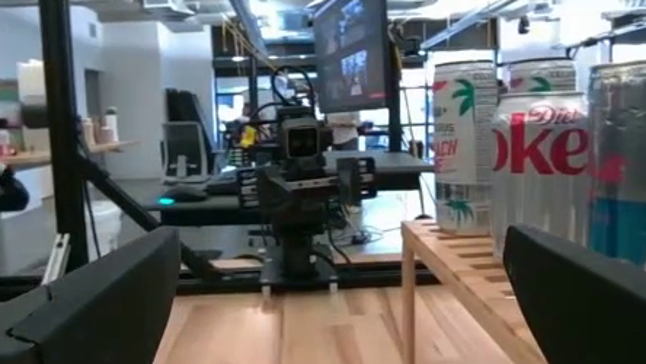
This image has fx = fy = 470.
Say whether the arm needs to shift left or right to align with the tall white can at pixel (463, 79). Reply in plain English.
From what I can see, right.
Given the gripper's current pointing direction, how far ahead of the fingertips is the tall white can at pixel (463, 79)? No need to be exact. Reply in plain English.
The tall white can at pixel (463, 79): 32 cm.
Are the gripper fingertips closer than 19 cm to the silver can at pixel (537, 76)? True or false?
false
